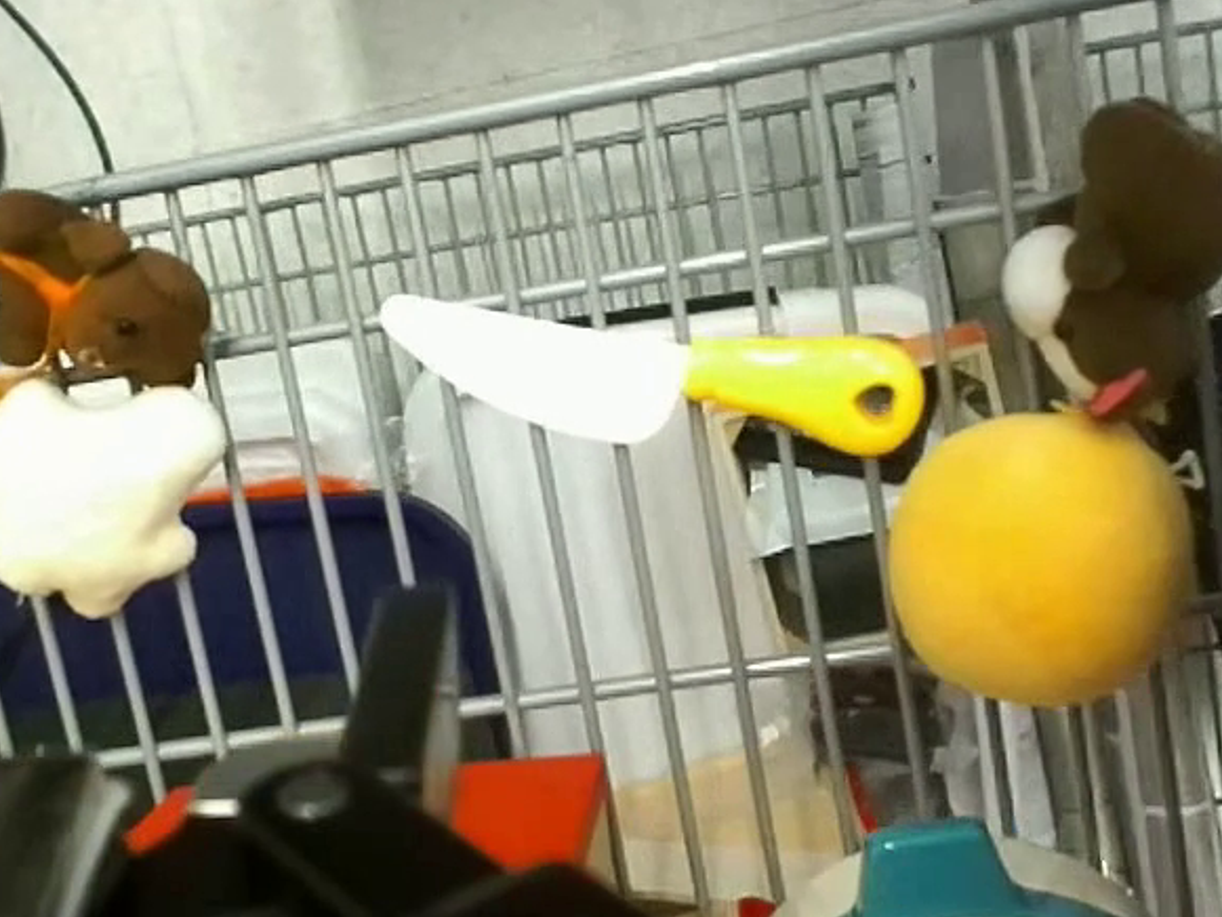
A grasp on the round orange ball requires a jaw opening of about 6.3 centimeters.
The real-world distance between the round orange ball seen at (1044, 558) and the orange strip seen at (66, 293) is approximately 22.9 centimeters.
